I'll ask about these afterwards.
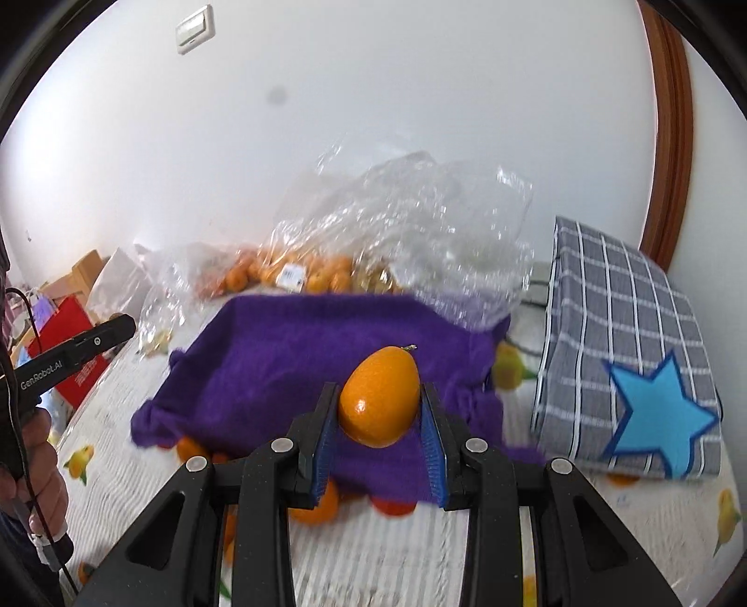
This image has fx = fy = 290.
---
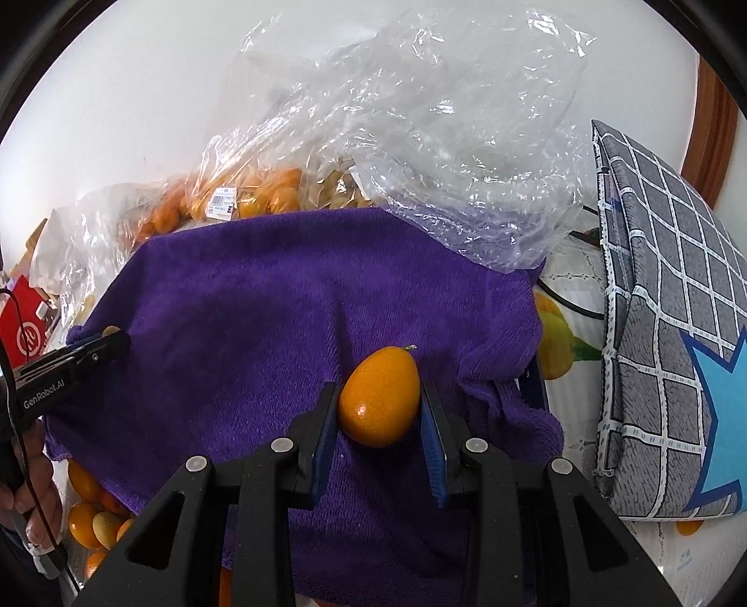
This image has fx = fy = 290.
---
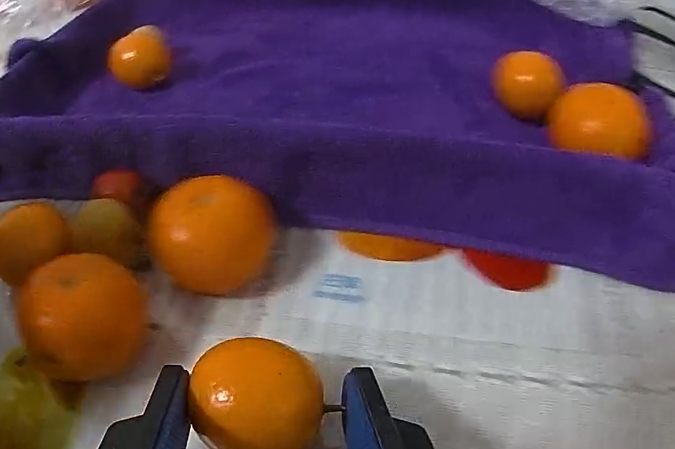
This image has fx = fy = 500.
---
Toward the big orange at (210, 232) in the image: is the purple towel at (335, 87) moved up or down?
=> down
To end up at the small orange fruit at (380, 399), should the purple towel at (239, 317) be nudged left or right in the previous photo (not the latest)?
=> right
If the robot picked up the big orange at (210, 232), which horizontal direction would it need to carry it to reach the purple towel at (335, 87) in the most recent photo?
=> right
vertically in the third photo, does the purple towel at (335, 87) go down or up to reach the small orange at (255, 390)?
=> down
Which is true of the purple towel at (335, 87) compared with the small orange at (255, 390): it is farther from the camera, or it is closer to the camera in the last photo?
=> farther
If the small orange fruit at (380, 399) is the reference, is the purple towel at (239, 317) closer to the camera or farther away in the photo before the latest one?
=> farther
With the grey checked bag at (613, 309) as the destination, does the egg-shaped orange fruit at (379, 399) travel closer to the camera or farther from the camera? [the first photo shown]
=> farther
